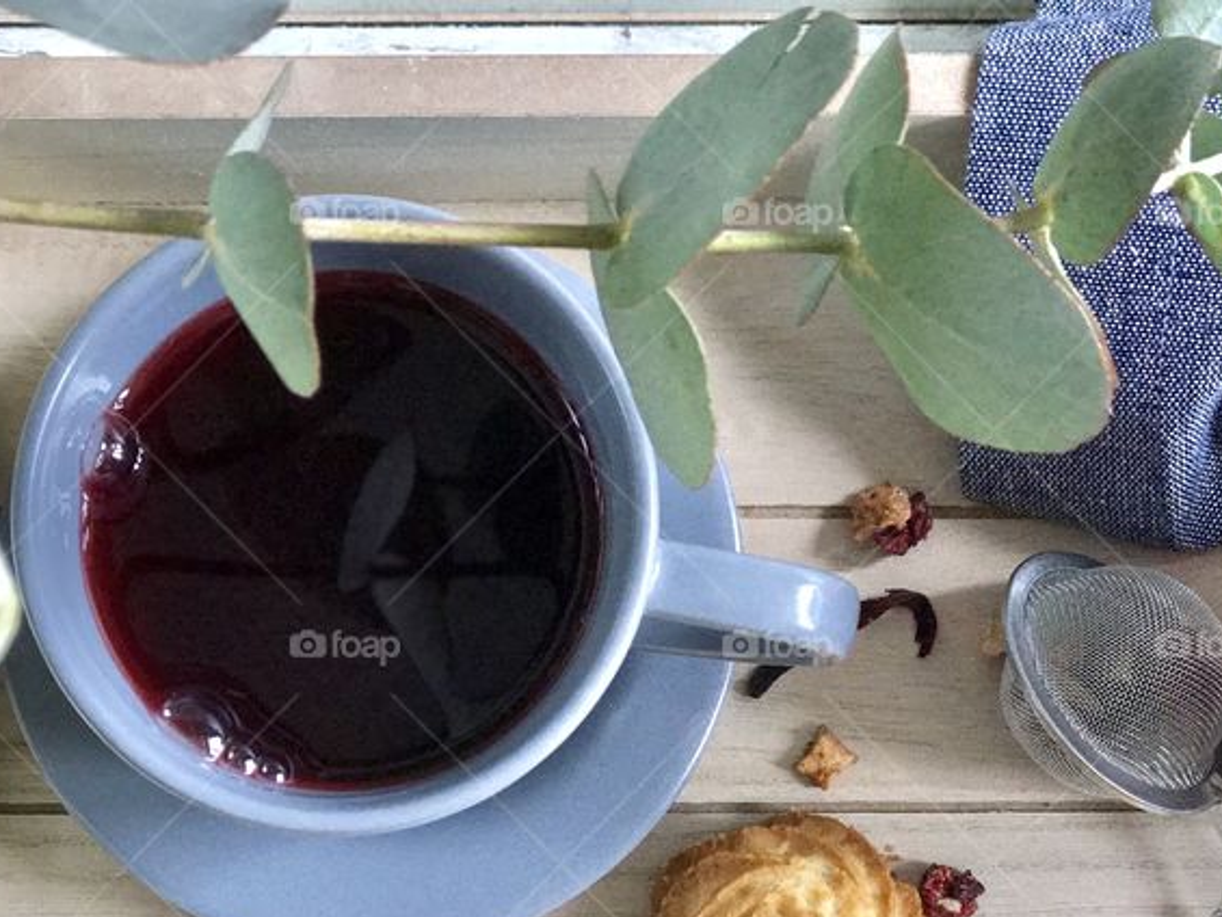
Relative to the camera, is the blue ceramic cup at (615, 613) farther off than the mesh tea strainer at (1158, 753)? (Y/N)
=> N.
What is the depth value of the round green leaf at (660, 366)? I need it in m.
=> 0.376
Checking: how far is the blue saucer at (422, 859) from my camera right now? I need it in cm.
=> 48.5
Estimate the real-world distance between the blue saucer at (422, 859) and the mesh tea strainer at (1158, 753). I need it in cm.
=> 12.5
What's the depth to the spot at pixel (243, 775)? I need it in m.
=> 0.448
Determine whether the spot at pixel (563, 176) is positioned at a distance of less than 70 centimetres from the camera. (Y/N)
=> Y.
